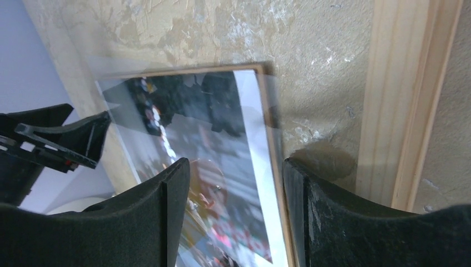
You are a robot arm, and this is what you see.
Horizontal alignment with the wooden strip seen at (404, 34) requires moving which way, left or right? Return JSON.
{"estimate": "right"}
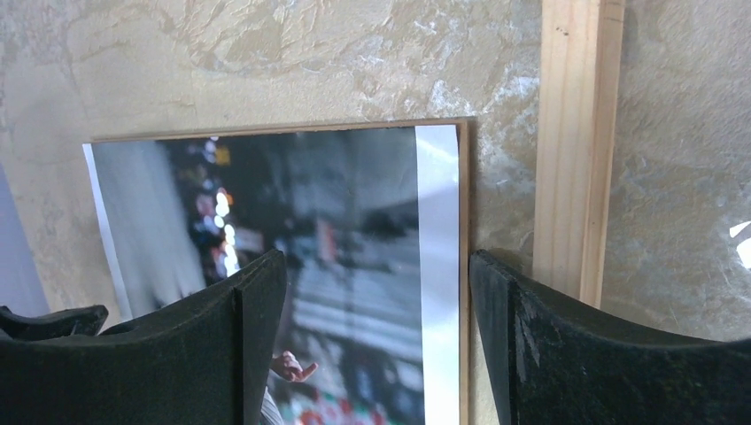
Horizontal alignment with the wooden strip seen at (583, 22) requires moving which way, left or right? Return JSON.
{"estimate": "right"}
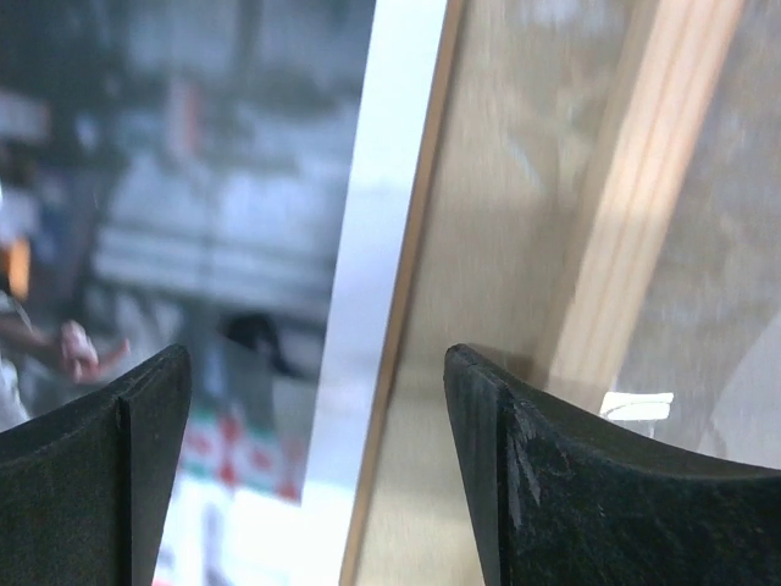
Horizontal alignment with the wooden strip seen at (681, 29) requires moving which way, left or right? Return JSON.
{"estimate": "right"}
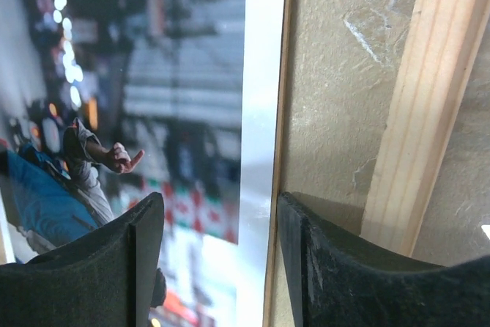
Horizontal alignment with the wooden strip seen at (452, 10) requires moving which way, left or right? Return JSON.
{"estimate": "right"}
